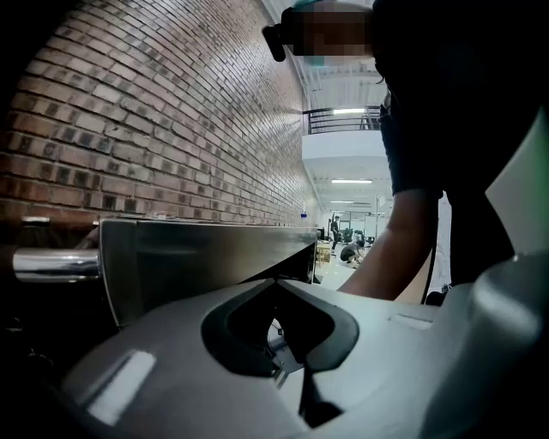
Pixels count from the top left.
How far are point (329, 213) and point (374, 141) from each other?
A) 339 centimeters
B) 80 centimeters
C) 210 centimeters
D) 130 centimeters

A

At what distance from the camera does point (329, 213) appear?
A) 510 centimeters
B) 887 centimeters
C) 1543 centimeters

A

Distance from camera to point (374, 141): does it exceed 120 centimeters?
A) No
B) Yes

B

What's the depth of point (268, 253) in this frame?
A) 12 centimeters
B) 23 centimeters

B

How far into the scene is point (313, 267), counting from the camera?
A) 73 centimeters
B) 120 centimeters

A

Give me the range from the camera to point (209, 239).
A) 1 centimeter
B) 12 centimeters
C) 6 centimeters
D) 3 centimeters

B

